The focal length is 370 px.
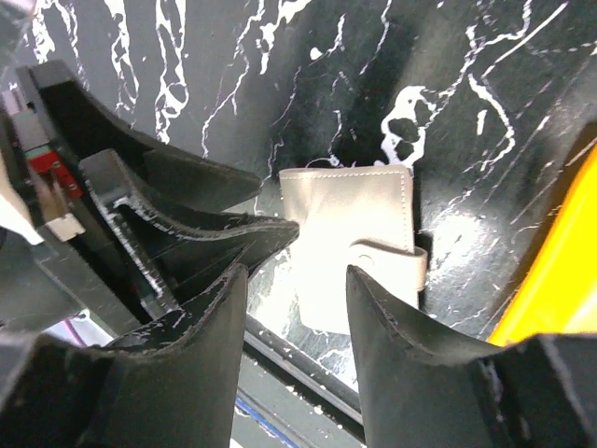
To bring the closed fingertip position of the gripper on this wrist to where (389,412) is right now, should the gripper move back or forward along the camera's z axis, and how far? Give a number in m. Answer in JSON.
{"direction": "back", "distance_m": 0.070}

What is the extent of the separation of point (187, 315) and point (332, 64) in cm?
15.3

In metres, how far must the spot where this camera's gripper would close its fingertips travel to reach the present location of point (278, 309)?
0.134

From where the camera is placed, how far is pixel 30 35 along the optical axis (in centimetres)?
29.8

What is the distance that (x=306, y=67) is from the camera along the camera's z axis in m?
0.198

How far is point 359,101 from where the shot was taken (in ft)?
0.627

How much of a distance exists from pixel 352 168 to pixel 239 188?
70 millimetres

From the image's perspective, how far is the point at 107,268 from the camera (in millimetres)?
131

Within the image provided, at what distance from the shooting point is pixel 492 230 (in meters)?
0.183

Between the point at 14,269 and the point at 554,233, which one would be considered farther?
the point at 554,233

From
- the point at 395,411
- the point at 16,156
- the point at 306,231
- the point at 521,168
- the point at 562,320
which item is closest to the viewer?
the point at 395,411

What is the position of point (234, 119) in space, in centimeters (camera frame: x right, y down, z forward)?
(-4.3, -6.9, 23.2)

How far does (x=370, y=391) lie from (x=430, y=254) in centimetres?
12.1

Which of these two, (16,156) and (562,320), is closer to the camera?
(16,156)

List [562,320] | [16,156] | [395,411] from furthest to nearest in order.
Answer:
[562,320]
[16,156]
[395,411]

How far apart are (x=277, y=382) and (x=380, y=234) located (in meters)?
0.180

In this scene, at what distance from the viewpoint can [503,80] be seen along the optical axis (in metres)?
0.158

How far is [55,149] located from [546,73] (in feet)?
0.611

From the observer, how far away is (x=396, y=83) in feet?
0.589

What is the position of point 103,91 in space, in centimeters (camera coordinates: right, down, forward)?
(-15.5, -10.6, 28.1)

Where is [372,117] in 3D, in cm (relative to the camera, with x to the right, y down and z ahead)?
(3.7, -5.8, 19.1)

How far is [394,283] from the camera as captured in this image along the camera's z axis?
0.198m

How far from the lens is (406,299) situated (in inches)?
7.97

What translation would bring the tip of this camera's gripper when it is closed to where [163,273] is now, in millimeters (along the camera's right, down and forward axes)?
(-56, -1, 2)

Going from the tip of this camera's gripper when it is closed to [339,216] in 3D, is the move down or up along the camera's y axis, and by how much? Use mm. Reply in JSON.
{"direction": "up", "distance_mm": 26}

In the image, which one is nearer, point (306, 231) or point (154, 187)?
point (154, 187)

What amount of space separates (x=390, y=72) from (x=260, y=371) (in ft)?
0.829
